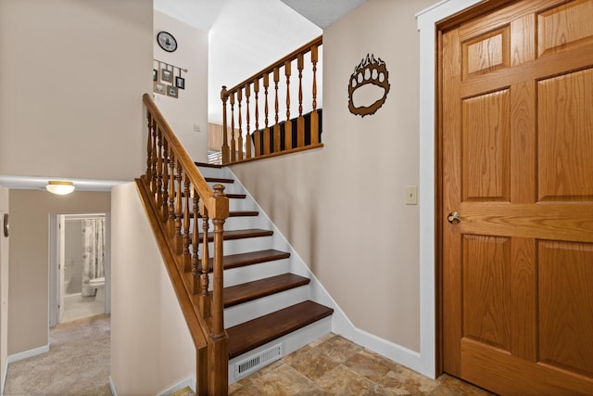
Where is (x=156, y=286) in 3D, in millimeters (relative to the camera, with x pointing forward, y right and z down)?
(2000, -993, 622)

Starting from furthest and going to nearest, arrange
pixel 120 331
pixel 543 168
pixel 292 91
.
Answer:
pixel 292 91
pixel 120 331
pixel 543 168

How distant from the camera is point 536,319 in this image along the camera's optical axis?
4.44ft

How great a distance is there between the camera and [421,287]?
1654 millimetres

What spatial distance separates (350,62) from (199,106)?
3.00 m

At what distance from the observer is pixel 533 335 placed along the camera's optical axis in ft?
4.46

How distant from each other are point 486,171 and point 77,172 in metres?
2.53

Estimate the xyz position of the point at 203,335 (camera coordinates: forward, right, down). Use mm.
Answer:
(1521, -501, 738)

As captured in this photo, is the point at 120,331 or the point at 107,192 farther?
the point at 107,192

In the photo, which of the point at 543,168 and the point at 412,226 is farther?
the point at 412,226

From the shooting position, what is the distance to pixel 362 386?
154 cm

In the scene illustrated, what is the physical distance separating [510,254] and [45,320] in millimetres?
5941

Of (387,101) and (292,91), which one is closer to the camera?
(387,101)

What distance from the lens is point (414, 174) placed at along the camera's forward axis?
5.57 feet

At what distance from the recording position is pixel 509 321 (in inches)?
56.3

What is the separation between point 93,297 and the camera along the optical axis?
650cm

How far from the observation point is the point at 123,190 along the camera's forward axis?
2.62 m

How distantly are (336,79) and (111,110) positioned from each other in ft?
5.53

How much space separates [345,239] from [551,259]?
1.15m

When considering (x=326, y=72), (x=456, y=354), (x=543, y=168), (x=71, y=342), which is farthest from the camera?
(x=71, y=342)

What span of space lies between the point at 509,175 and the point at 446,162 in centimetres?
31

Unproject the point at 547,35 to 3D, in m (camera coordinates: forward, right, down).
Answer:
(1.32, 1.17, -0.76)

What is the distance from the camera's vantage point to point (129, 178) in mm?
2189
